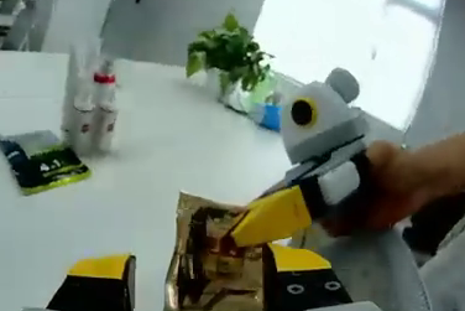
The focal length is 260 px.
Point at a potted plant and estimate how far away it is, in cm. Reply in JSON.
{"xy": [224, 50], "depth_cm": 106.7}
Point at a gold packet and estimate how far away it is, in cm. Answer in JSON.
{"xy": [213, 278], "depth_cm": 12.1}
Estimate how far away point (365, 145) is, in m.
0.185
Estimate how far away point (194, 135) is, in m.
0.665
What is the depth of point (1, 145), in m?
0.331
